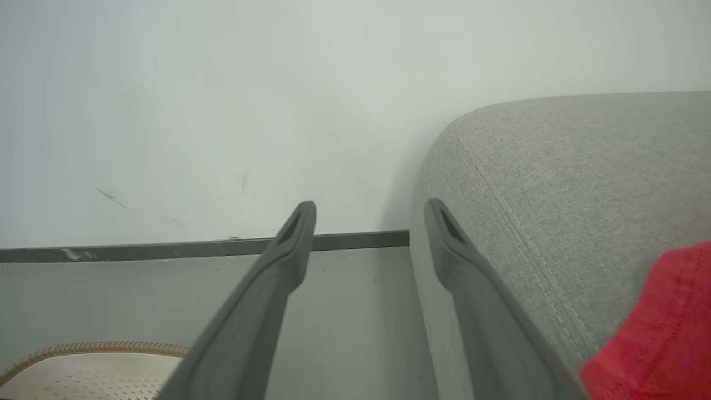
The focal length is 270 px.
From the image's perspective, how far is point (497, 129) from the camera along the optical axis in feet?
0.829

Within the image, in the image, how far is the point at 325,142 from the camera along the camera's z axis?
41.2 centimetres

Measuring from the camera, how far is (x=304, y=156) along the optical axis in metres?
0.430

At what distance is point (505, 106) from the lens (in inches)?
11.58

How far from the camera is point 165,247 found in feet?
1.860

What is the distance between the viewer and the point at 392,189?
477 mm

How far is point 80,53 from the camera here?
0.322m

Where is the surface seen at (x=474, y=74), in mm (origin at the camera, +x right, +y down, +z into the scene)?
(150, -160, 349)

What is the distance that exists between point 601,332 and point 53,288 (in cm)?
86.2

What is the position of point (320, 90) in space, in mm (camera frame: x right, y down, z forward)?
(-48, -143, 362)

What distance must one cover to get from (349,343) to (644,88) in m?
0.566

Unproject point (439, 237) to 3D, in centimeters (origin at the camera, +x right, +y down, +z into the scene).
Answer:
(2.6, 1.2, 8.5)

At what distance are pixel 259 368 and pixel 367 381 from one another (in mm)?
405

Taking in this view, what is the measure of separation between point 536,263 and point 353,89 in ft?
0.964

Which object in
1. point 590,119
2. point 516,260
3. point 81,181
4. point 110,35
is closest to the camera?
point 516,260

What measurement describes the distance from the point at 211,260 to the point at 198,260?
0.099 feet

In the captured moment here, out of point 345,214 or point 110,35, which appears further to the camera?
point 345,214

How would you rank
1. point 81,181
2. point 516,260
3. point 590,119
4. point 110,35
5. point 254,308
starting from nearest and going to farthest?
point 254,308
point 516,260
point 590,119
point 110,35
point 81,181

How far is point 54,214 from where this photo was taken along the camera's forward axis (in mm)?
504

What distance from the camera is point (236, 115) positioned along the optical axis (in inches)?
15.07

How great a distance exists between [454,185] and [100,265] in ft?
2.450

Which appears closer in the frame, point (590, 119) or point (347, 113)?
point (590, 119)

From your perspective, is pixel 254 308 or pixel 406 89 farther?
pixel 406 89
